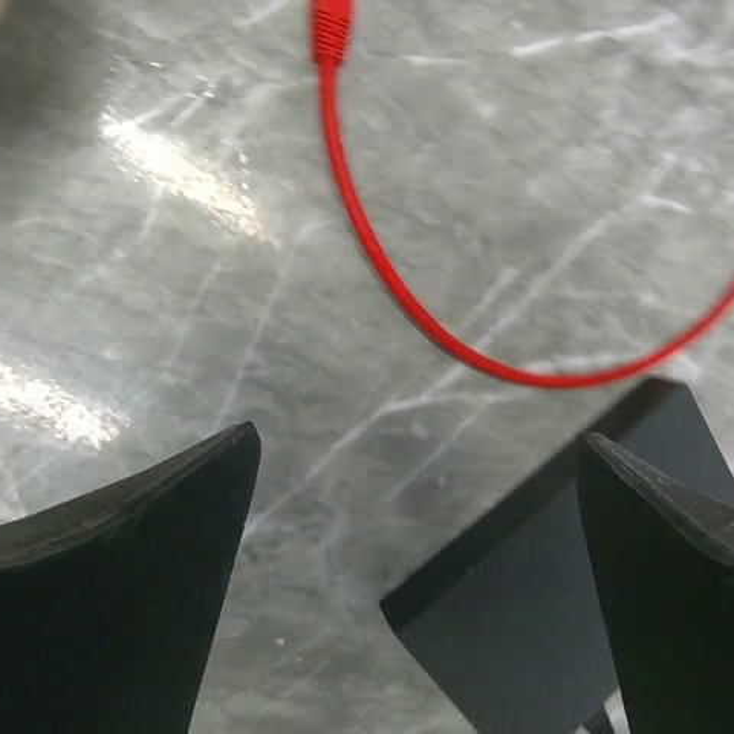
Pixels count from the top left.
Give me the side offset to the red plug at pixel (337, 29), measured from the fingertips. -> 31 millimeters to the left
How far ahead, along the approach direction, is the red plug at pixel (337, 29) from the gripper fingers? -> 141 millimeters
